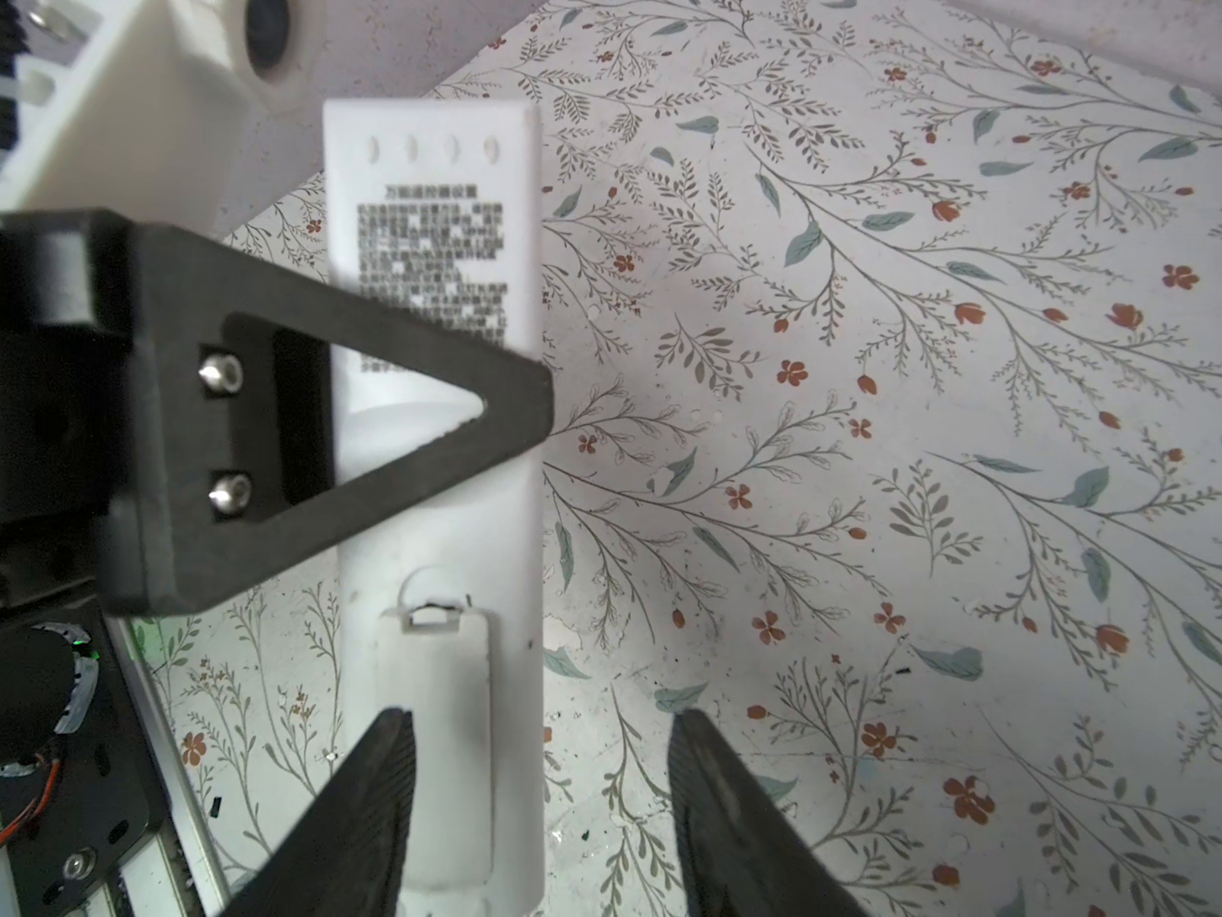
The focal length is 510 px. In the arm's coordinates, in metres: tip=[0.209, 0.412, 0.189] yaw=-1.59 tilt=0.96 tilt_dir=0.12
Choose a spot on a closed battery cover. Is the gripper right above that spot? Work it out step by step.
Closed battery cover: pixel (438, 698)
Where the gripper would land: (606, 733)
Offset right in the picture ~ -0.025 m
Offset up in the picture ~ 0.007 m
Picture right, in the arm's axes = (cos(yaw), sin(yaw)) = (cos(-1.59), sin(-1.59)) = (-0.019, -1.000)
Picture up, in the arm's axes = (-sin(yaw), cos(yaw)) = (1.000, -0.019)
Move = offset right * picture right + offset up * picture up = -0.025 * (-0.019, -1.000) + 0.007 * (1.000, -0.019) = (0.007, 0.025) m
New position = tip + move = (0.209, 0.412) + (0.007, 0.025) = (0.216, 0.437) m
Length of the move = sqrt(0.007**2 + 0.025**2) = 0.026 m
Lined up (within 0.02 m)? 0.026 >= 0.02, so no
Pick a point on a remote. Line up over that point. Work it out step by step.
Remote: pixel (438, 509)
Where the gripper would land: (606, 733)
Offset right in the picture ~ -0.022 m
Offset up in the picture ~ 0.042 m
Picture right, in the arm's axes = (cos(yaw), sin(yaw)) = (cos(-1.59), sin(-1.59)) = (-0.019, -1.000)
Picture up, in the arm's axes = (-sin(yaw), cos(yaw)) = (1.000, -0.019)
Move = offset right * picture right + offset up * picture up = -0.022 * (-0.019, -1.000) + 0.042 * (1.000, -0.019) = (0.042, 0.021) m
New position = tip + move = (0.209, 0.412) + (0.042, 0.021) = (0.251, 0.433) m
Length of the move = sqrt(0.042**2 + 0.021**2) = 0.047 m
Lined up before moving (within 0.02 m)? 0.047 >= 0.02, so no
